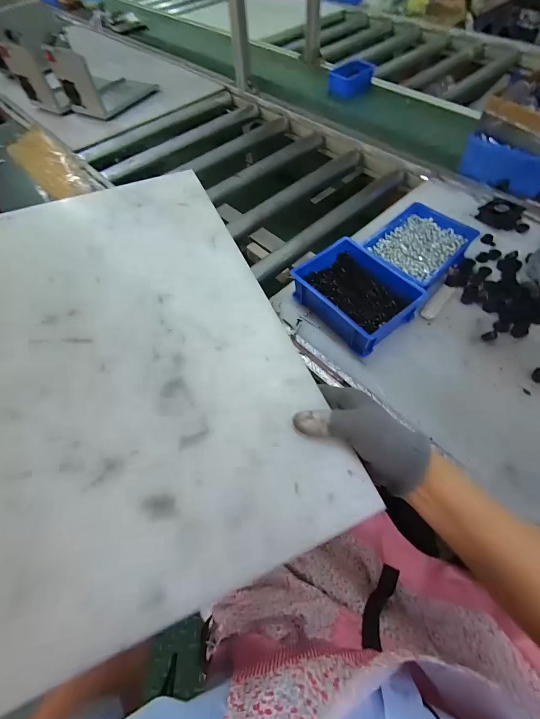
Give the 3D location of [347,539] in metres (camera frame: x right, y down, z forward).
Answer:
(0.122, 0.283, 0.504)

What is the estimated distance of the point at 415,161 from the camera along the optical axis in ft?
2.757

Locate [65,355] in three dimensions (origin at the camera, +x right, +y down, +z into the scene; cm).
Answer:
(-22.1, -0.5, 34.9)

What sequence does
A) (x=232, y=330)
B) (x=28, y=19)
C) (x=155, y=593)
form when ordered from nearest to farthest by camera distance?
(x=155, y=593) → (x=232, y=330) → (x=28, y=19)

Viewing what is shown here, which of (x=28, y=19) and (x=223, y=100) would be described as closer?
(x=223, y=100)

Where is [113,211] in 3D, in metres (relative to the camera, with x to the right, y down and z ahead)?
(-0.243, -0.231, 0.492)

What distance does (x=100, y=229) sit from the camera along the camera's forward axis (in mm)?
467

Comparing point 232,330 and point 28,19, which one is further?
point 28,19

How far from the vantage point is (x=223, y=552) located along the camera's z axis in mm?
252

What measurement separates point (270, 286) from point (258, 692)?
1.991 feet

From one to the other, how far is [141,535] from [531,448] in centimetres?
51.1

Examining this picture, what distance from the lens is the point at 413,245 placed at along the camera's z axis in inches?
23.71

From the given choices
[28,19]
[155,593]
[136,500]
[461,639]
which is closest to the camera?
[155,593]

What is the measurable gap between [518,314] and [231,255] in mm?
493

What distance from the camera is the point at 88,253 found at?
1.441 ft

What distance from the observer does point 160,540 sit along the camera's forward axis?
25.6 centimetres

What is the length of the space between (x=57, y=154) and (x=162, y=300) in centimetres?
87.7

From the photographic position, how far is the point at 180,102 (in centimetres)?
107.0

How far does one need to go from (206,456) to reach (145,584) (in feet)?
0.325

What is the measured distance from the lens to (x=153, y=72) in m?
1.164

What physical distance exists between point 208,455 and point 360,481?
135 millimetres

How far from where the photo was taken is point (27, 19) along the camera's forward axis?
1.192 metres
